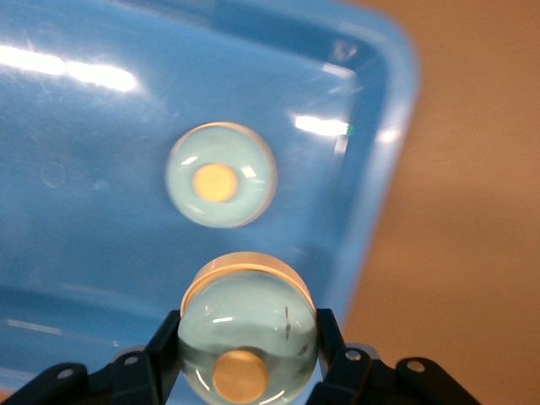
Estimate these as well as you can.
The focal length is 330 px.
Depth ordering question: pixel (x=356, y=334) in front of pixel (x=126, y=120) relative to the camera? (Y/N)
=> N
From where this photo was taken, how far away is pixel (x=403, y=346)? In millimetres, please.
=> 240 mm
Need depth of pixel (x=412, y=230) from the camera. In millimetres, please.
=> 222 mm
Which is farther away in this picture, pixel (x=314, y=380) or pixel (x=79, y=202)?
=> pixel (x=79, y=202)
How far back from the lens is pixel (x=345, y=14)? In millimetres, please.
=> 164 mm
